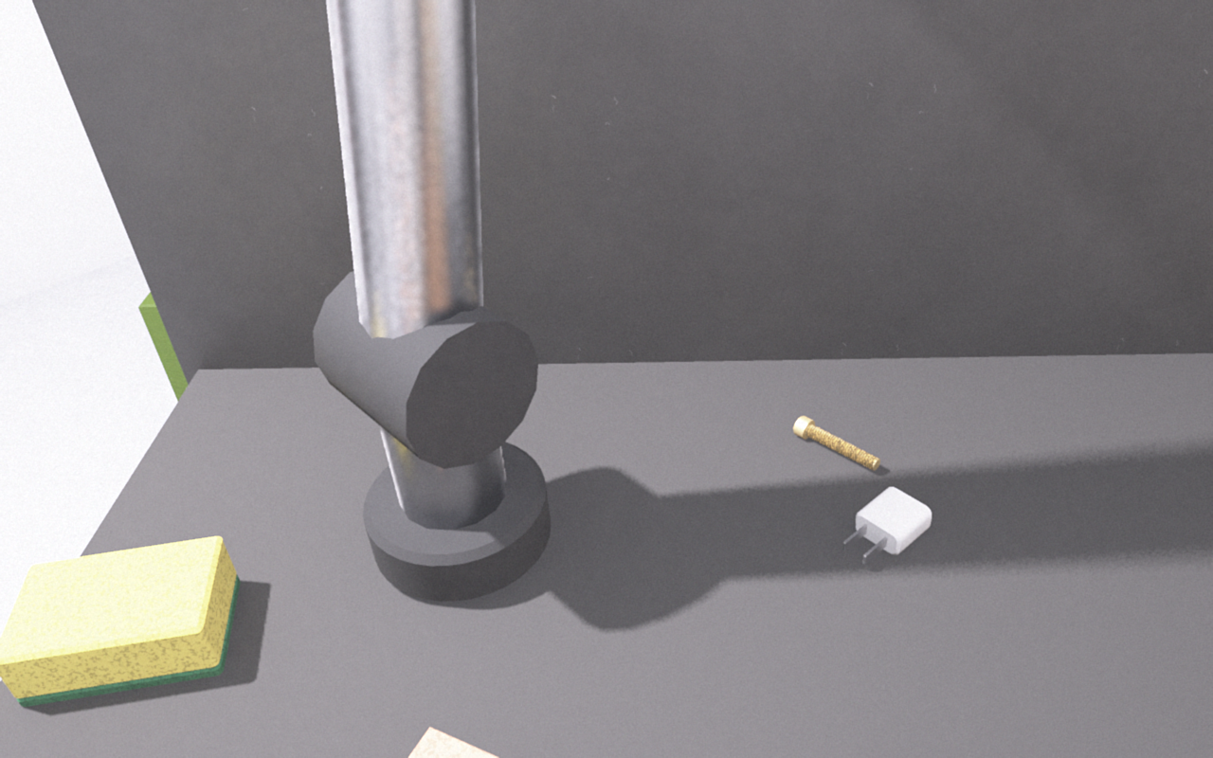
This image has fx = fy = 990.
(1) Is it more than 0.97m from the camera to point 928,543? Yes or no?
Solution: No.
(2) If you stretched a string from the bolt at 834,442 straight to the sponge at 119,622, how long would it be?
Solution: 0.39m.
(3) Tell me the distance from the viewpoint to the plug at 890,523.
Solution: 0.51m.
